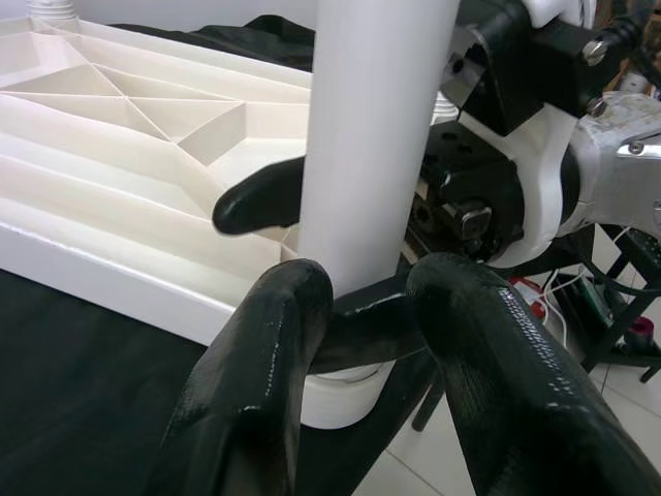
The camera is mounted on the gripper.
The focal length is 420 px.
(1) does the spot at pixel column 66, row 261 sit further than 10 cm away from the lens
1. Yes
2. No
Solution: 1
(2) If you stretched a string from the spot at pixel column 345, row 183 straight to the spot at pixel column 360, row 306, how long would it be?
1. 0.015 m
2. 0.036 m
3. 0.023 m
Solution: 2
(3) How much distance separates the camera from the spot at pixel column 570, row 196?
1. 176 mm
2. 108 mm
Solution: 1
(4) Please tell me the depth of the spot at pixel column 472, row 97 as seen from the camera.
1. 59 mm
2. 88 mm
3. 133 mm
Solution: 3
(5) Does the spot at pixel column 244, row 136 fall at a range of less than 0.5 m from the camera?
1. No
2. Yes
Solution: 2
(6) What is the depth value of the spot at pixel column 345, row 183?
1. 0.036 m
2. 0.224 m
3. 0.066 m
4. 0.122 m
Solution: 4
